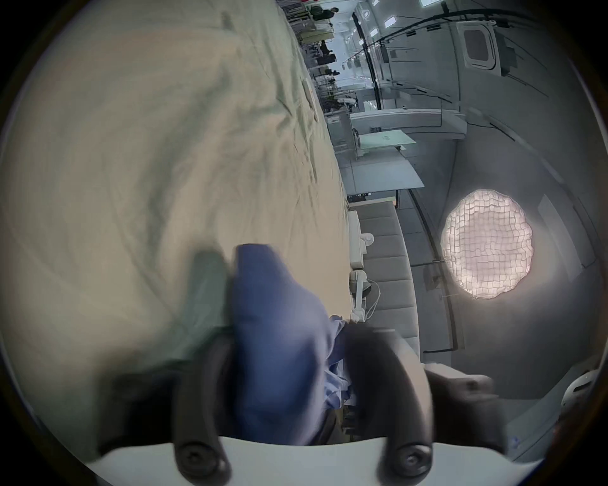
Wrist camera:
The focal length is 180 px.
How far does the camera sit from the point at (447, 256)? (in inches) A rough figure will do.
46 inches

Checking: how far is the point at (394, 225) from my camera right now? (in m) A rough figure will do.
1.12 metres

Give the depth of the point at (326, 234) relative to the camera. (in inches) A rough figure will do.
15 inches

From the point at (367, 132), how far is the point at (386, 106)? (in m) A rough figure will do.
1.87 metres

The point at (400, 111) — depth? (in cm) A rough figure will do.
429 centimetres

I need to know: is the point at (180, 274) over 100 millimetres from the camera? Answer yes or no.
no

